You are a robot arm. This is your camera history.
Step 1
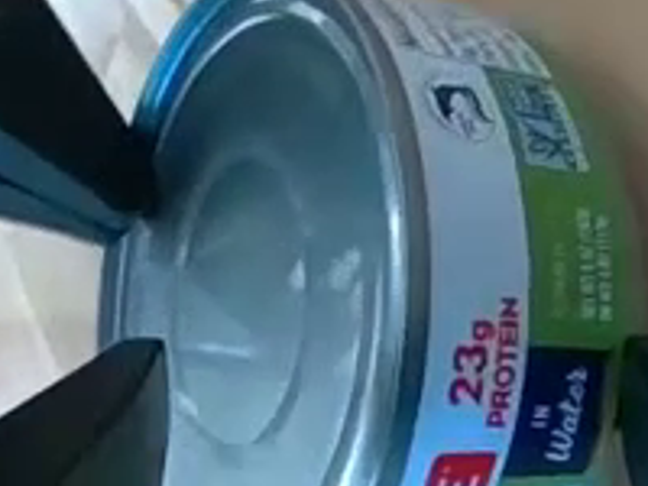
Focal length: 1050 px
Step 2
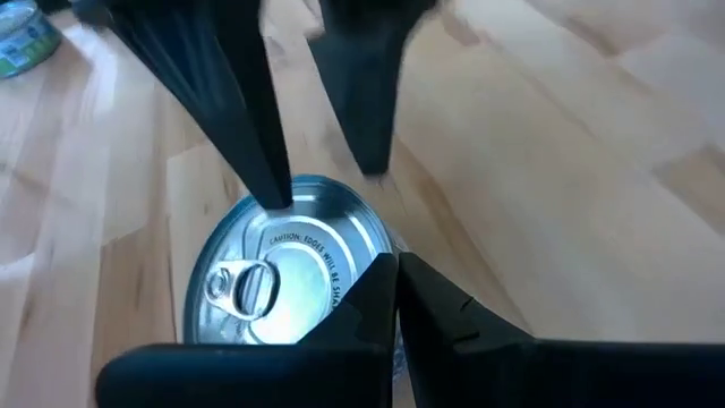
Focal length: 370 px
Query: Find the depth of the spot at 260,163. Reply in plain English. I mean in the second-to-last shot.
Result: It's 13.1cm away.
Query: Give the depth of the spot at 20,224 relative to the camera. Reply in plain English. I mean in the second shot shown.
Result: 23.6cm or so.
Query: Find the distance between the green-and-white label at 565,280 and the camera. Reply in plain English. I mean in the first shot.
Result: About 11.0cm.
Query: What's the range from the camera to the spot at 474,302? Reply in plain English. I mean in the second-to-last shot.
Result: Depth: 10.5cm.
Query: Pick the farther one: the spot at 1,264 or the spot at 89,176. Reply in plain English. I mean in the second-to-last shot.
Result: The spot at 1,264, by depth.
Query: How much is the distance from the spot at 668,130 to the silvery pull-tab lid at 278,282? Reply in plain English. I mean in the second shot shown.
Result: approx 18.9cm
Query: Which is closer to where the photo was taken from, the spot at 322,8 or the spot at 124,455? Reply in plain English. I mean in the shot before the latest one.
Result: The spot at 124,455 is closest.
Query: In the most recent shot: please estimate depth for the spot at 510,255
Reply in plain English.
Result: Approximately 15.5cm.
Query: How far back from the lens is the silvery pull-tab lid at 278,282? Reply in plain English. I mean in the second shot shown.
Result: I'd estimate 12.6cm.
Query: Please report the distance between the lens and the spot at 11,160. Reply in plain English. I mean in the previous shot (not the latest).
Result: Close to 15.3cm.
